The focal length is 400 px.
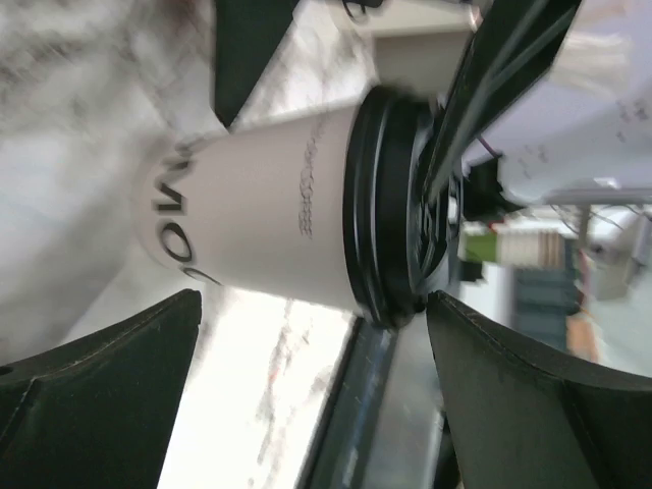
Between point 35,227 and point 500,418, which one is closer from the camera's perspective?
point 500,418

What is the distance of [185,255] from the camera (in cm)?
15.8

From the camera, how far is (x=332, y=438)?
0.367 meters

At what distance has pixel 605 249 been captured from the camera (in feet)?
3.057

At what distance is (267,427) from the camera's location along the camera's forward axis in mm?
268

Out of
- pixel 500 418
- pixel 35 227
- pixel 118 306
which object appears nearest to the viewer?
pixel 500 418

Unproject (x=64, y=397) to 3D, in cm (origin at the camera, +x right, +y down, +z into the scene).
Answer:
(-4.9, 2.8, 7.4)

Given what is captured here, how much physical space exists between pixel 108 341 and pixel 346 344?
0.314 meters

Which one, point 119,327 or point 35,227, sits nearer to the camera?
point 119,327

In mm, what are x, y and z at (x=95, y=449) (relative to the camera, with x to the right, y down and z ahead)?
(-49, 42, 83)

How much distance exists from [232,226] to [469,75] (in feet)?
0.292

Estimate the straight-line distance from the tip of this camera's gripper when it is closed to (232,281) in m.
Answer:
0.032

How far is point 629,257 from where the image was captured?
30.60 inches

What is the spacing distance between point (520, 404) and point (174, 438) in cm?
17.3

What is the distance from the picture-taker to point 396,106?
11.7cm

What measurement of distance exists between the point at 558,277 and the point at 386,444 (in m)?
2.491

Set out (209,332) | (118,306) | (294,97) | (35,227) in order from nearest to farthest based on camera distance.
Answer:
1. (35,227)
2. (118,306)
3. (209,332)
4. (294,97)

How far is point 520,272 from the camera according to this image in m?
2.689

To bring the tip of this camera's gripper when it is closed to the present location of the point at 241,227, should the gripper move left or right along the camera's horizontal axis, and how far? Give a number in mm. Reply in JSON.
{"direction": "left", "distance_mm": 23}

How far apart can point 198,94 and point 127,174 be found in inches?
2.34

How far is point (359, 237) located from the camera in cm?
11.1

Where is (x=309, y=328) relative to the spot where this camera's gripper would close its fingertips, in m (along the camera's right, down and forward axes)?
(-0.009, 0.044, 0.165)

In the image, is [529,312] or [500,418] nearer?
[500,418]

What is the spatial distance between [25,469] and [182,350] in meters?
0.066

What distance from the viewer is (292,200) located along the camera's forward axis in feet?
0.402

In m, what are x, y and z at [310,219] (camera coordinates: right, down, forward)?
(-0.006, -0.009, 0.120)

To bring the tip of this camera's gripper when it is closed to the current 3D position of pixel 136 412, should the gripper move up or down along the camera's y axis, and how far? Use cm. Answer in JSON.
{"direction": "down", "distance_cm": 2.3}
